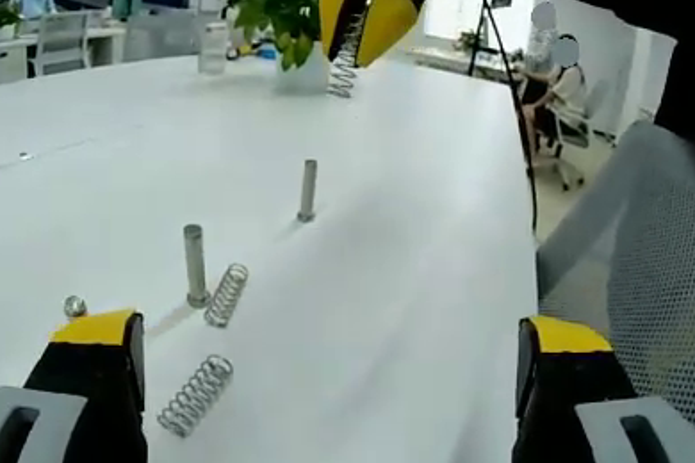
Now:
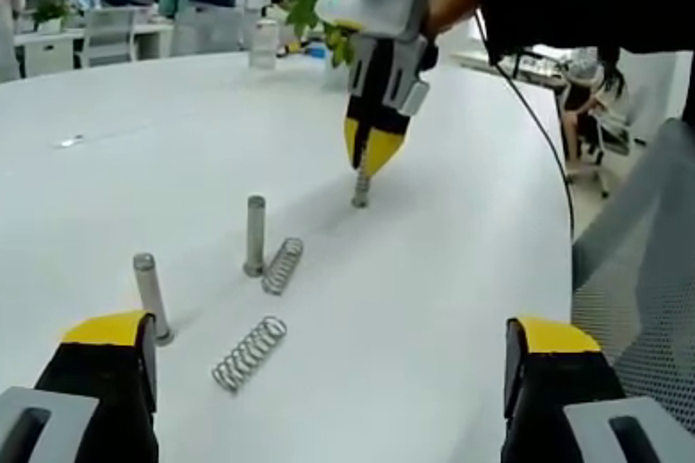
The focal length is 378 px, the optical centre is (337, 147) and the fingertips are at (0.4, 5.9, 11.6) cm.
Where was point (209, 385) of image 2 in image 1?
[156, 430]
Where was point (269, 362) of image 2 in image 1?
[217, 403]
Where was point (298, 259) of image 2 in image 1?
[242, 286]
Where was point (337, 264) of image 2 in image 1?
[285, 289]
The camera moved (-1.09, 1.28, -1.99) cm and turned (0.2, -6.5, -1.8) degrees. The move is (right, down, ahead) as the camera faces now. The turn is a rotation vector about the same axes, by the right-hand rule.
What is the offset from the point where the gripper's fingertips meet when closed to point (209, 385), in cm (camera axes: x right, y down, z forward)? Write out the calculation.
Match in image 1: (156, 430)
Lens distortion: too large to triangulate
Depth ≈ 15.9 cm
Right of the camera ≈ -6.6 cm
Down from the camera ≈ 12.3 cm
From the fingertips = (right, down, depth) − fingertips = (-6.6, 12.3, 15.9) − (0.4, 5.9, 11.6) = (-7.0, 6.4, 4.3) cm
Between the fingers? no
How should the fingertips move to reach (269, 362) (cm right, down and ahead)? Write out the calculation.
Match in image 1: (217, 403)
Lens distortion: too large to triangulate
Depth ≈ 18.2 cm
Right of the camera ≈ -3.7 cm
Down from the camera ≈ 11.9 cm
From the fingertips = (right, down, depth) − fingertips = (-3.7, 11.9, 18.2) − (0.4, 5.9, 11.6) = (-4.1, 6.0, 6.6) cm
Between the fingers? no
